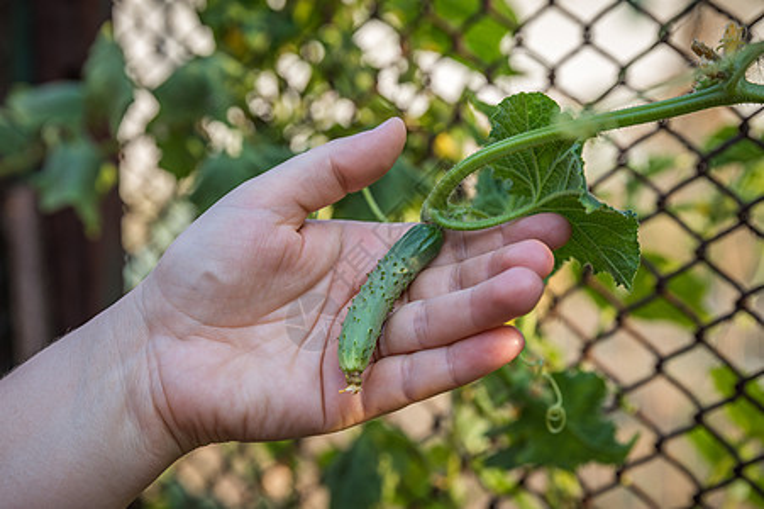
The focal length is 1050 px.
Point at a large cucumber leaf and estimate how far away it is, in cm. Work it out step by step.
Location: (556, 189)
Edge pixels: (483, 106), (632, 280)
Apparent size = √((632 − 483)² + (280 − 106)²) = 229 px
Actual size ≈ 8.2 cm
Distance from the camera = focal length × actual size ÷ apparent size = 1050 × 8.2 ÷ 229 = 37.6 cm
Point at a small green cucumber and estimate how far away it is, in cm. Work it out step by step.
Location: (383, 297)
Edge pixels: (343, 391), (427, 223)
Apparent size = √((427 − 343)² + (391 − 223)²) = 188 px
Actual size ≈ 7.1 cm
Distance from the camera = focal length × actual size ÷ apparent size = 1050 × 7.1 ÷ 188 = 39.7 cm
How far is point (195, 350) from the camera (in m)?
0.423
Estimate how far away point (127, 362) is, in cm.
43.6
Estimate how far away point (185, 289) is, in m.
0.421
